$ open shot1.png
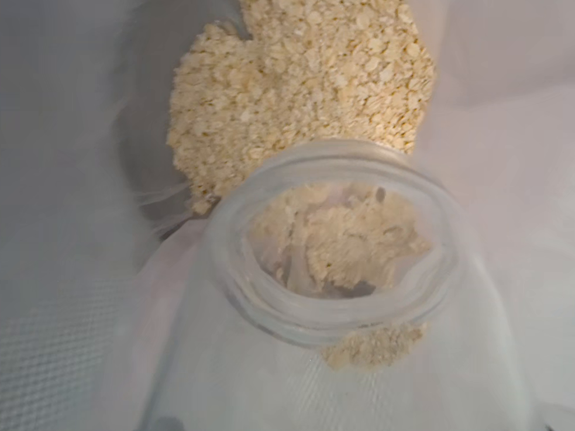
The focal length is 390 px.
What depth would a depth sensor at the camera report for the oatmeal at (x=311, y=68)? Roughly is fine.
0.23 m.
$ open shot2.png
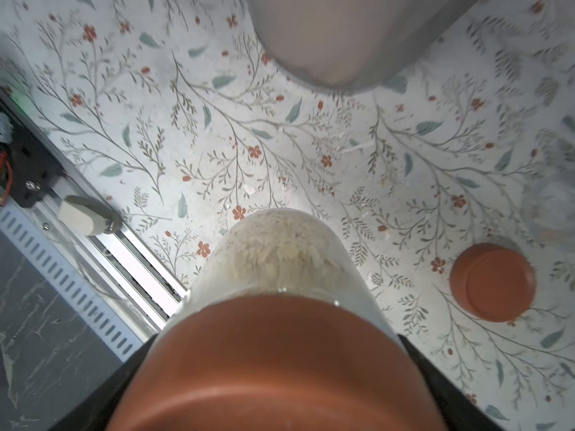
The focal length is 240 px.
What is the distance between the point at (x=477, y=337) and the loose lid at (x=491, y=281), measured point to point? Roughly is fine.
0.07 m.
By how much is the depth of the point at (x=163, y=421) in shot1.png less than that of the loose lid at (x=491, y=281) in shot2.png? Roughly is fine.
0.18 m.
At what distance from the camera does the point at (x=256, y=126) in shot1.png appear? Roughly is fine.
0.24 m.
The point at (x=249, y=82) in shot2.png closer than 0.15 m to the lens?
No.
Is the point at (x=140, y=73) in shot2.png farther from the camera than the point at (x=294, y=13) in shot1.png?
Yes.
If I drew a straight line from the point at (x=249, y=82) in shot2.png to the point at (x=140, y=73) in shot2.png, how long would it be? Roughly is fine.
0.14 m.
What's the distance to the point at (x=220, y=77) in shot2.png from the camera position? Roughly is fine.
0.29 m.
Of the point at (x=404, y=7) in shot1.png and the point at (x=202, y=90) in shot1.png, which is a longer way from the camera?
The point at (x=202, y=90) in shot1.png.
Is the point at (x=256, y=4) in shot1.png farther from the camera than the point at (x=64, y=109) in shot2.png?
No.
